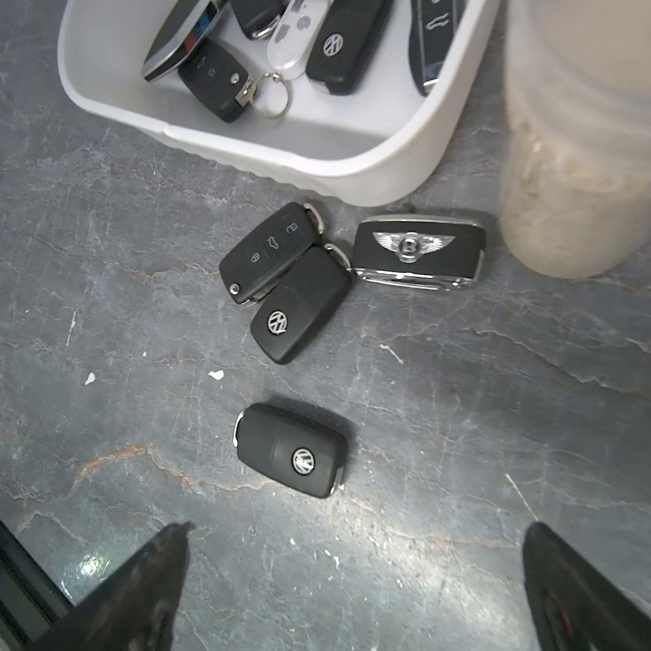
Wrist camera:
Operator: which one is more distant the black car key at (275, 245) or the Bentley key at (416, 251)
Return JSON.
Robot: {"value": "black car key"}
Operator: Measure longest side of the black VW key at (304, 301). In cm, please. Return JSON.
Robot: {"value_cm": 6.2}
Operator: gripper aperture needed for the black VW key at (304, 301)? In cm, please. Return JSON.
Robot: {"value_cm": 3.4}
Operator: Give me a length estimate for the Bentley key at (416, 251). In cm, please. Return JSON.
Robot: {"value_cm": 6.6}
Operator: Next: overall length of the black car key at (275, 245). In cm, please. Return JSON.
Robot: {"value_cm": 6.9}
